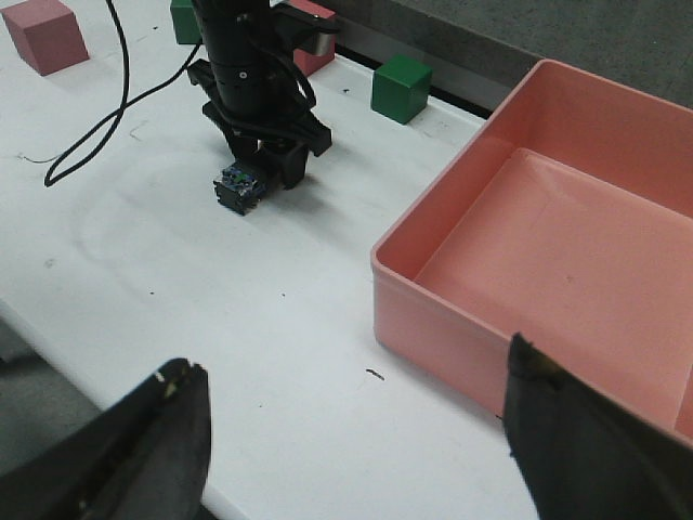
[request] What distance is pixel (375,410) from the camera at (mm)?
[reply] It's roughly 392 mm from the lens.
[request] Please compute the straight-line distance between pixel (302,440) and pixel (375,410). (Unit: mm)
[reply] Looks like 57 mm.
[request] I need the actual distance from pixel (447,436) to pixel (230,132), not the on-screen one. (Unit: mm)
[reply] Around 324 mm, point to point.
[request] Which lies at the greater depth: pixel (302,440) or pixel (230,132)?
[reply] Pixel (230,132) is deeper.
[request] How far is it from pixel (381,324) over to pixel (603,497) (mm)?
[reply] Looks like 323 mm.
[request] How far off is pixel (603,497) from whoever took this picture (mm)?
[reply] 76 mm.
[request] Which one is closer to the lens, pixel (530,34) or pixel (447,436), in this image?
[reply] Pretty sure it's pixel (447,436).
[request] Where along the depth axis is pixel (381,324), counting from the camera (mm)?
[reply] Approximately 398 mm.
